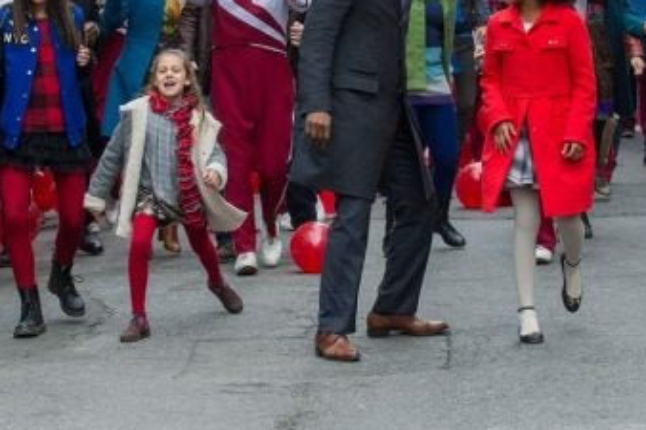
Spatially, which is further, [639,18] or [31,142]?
[639,18]

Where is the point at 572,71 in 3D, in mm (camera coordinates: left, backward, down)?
(-1024, -10536, -589)

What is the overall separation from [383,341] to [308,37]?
4.53ft

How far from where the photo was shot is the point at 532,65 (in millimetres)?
10551

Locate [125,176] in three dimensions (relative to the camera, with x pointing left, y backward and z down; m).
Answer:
(0.88, -11.48, -0.17)

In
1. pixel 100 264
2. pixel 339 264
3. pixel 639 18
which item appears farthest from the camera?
pixel 639 18

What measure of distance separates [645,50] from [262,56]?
262 inches

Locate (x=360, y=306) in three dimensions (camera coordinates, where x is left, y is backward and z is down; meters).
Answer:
(-0.17, -11.93, 0.43)

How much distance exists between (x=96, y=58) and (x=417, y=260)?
16.4ft

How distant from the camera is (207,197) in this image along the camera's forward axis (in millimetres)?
11486

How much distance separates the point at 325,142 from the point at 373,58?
0.40 meters

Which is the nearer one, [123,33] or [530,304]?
[530,304]

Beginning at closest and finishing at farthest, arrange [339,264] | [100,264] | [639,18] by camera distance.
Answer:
1. [339,264]
2. [100,264]
3. [639,18]

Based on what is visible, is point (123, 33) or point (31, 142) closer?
point (31, 142)

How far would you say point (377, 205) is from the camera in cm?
1786

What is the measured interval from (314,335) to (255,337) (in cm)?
26

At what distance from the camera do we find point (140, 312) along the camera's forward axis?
1105 centimetres

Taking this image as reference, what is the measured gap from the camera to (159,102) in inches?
457

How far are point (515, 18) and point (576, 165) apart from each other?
669mm

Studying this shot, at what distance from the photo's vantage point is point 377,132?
10.3m

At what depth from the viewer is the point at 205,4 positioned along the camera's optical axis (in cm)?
1380

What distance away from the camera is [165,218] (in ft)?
37.6

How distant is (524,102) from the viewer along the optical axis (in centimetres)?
1057
